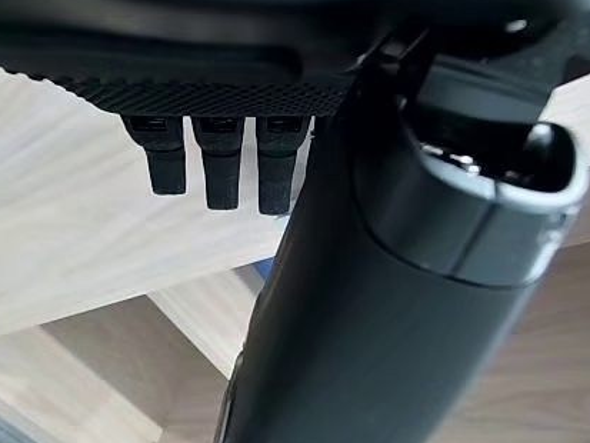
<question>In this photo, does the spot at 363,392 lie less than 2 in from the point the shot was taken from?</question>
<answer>Nope.</answer>
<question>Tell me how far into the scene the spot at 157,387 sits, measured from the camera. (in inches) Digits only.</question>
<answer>30.7</answer>
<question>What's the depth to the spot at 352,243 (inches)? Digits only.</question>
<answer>2.5</answer>
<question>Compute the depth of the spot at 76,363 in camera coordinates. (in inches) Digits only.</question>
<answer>26.3</answer>
